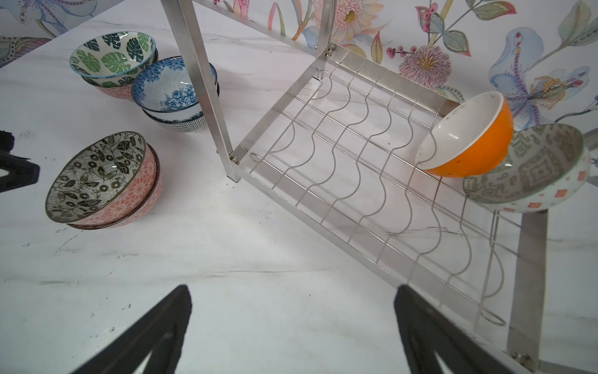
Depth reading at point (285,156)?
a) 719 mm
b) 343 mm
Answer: b
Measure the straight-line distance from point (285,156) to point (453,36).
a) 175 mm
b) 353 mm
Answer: b
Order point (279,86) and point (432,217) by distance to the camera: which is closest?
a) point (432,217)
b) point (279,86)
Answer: a
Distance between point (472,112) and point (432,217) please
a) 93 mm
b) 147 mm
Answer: b
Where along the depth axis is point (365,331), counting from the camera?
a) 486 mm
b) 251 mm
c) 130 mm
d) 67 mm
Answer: b
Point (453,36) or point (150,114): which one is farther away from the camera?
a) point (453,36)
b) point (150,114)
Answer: a
